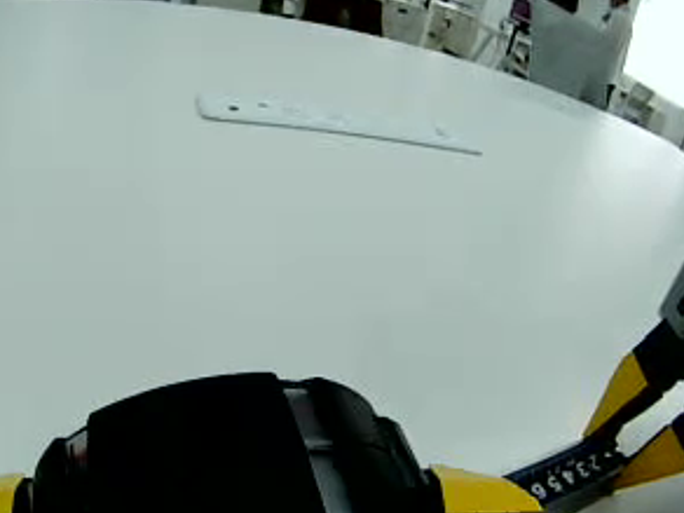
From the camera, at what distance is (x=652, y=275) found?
36.3 cm

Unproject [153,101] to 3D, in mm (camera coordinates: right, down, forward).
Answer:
(-147, -123, 359)

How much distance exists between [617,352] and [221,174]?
0.268 metres

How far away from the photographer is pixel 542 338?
25.6cm

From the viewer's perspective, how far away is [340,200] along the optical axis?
0.309 meters

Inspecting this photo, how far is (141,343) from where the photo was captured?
0.181m

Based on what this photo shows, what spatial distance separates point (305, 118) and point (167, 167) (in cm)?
15.1

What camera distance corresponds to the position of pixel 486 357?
0.231m

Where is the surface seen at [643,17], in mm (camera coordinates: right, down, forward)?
(3635, -2614, 4495)

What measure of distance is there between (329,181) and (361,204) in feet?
0.098

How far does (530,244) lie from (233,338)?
0.229m

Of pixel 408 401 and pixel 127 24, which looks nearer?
pixel 408 401

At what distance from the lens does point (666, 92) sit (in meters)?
4.410

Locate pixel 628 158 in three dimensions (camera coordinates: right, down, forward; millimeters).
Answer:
(445, -139, 658)

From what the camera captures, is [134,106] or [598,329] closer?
[598,329]

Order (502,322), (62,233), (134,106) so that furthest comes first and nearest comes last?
(134,106), (502,322), (62,233)

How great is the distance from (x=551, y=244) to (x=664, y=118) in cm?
513.6

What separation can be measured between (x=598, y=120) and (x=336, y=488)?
0.920 m

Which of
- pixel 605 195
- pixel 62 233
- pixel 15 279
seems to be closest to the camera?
pixel 15 279

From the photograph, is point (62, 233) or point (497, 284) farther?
point (497, 284)

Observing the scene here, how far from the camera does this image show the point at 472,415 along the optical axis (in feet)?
0.656

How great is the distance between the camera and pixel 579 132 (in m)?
0.668

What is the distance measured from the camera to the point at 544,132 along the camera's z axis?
596mm
